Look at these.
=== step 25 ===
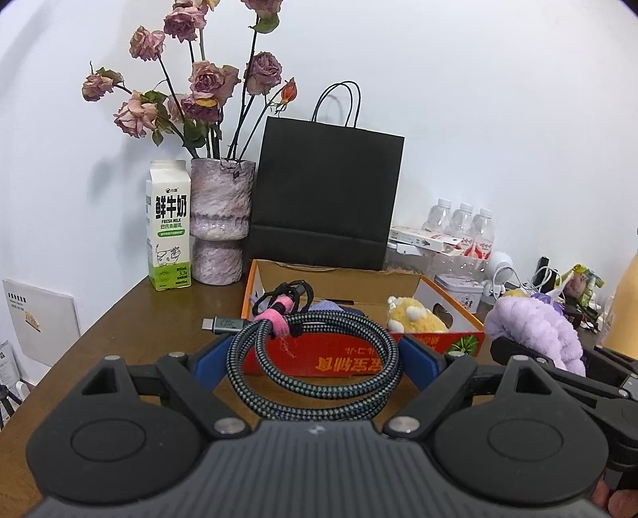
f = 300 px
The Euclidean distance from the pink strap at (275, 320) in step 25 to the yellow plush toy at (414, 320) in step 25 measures 26 centimetres.
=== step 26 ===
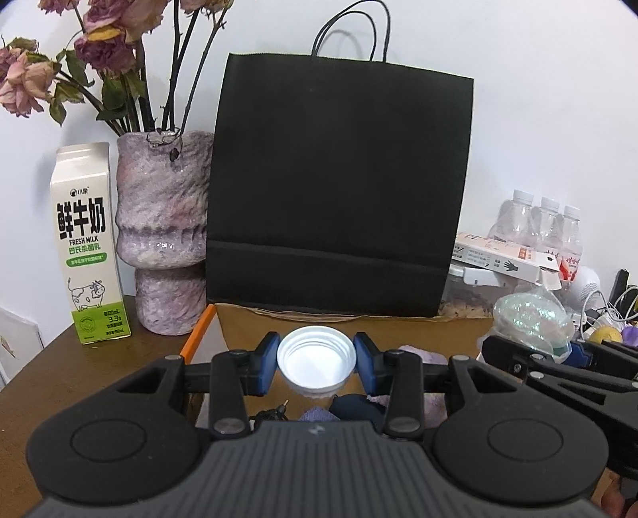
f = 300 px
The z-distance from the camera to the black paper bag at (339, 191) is 28 centimetres.
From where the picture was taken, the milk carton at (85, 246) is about 25 centimetres away.
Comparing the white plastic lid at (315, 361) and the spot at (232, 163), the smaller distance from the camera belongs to the white plastic lid at (315, 361).
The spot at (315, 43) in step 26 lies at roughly 32 centimetres from the camera.
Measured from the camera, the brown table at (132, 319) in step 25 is 39 centimetres away.
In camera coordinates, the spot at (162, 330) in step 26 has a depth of 33 centimetres.
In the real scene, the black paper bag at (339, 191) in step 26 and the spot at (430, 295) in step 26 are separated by 15 centimetres, point to point.
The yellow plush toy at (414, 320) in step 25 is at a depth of 37 centimetres.
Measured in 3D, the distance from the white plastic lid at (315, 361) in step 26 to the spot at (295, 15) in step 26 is 43 centimetres.
